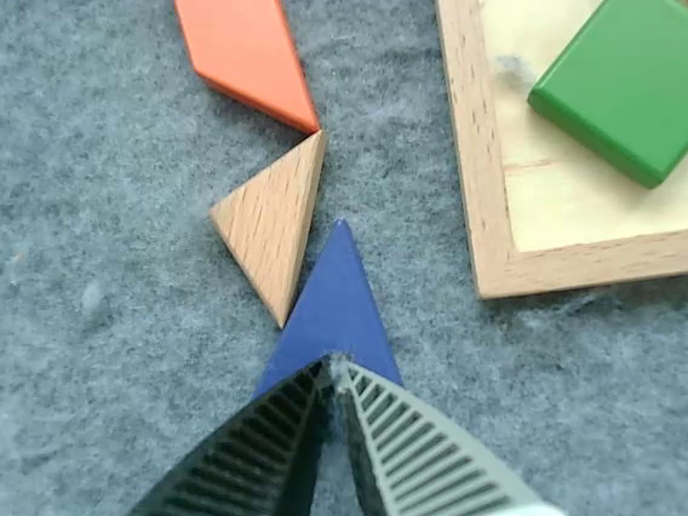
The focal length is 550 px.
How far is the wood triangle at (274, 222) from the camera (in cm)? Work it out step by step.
True span: about 2.4 cm
Edges: (211, 208), (309, 230)
Span in the image = sqrt((309 - 211)^2 + (230 - 208)^2) = 100 px
Distance from the camera = focal length * true span / span in the image = 550 * 2.4 / 100 = 13.2 cm
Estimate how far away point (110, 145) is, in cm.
14.8
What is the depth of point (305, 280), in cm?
13.9
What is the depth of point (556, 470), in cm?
12.8
